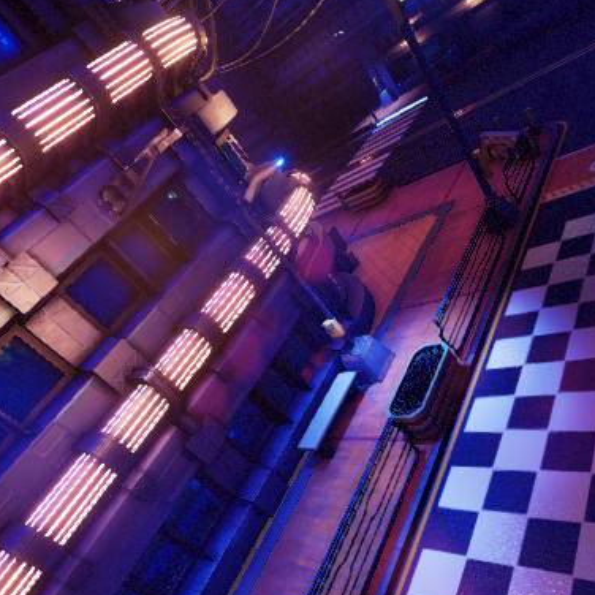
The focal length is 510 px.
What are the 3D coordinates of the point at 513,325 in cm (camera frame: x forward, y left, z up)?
(1201, -535, -72)

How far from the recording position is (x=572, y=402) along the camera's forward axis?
30.1 ft

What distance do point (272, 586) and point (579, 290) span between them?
968 centimetres

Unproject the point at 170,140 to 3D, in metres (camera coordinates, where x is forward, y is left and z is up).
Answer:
(8.98, 2.02, 2.49)

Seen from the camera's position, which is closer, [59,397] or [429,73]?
[59,397]

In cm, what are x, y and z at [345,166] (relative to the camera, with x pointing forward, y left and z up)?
(3502, -340, 843)

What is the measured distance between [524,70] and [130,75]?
22.7 meters

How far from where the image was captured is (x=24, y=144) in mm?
9473

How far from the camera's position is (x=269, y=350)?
1308 centimetres

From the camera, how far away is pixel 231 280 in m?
11.8

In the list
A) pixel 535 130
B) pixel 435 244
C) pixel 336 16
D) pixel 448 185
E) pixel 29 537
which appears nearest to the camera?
pixel 29 537

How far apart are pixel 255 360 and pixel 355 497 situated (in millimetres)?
4832

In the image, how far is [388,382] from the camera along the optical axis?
1316 cm

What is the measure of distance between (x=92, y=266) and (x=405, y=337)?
26.7 feet

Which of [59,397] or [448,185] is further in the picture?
[448,185]

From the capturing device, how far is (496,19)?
3428 cm

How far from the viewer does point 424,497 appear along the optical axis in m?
9.58

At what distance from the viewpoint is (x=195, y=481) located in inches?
463

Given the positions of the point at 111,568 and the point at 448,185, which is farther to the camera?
the point at 448,185

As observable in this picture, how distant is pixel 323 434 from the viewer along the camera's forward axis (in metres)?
12.0

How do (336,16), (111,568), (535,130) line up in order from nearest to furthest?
(111,568) → (535,130) → (336,16)

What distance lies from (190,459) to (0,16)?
957 centimetres

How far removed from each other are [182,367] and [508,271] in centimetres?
910
